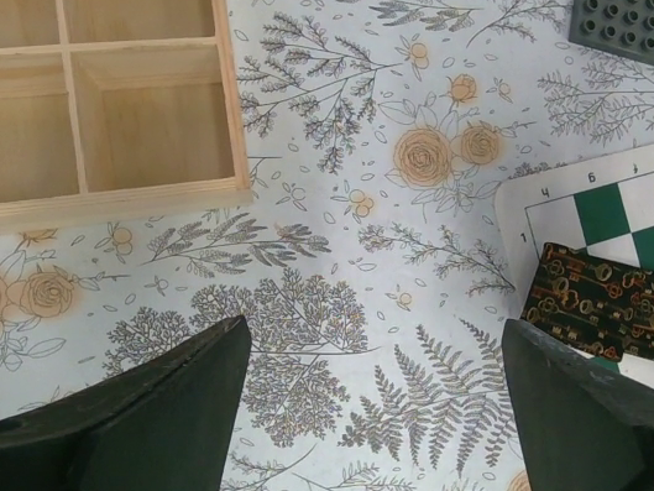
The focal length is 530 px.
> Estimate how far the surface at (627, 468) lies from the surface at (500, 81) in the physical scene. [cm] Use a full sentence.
The Euclidean distance from the surface at (500, 81) to the surface at (627, 468) measures 33.0 cm.
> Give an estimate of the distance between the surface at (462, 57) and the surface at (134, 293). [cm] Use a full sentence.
distance from the surface at (462, 57) to the surface at (134, 293) is roughly 25.9 cm
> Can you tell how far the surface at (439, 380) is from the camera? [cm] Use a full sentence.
The depth of the surface at (439, 380) is 33.5 cm.
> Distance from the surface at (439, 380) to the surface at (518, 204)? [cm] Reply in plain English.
Straight-line distance, the surface at (518, 204) to the surface at (439, 380): 12.9 cm.
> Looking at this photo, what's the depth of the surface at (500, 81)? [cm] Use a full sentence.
From the viewpoint of this photo, the surface at (500, 81) is 35.7 cm away.
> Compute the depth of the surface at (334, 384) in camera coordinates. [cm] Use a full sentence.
From the lens, the surface at (334, 384) is about 32.9 cm away.
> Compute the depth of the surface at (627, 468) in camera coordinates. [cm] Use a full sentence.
From the lens, the surface at (627, 468) is about 7.0 cm away.
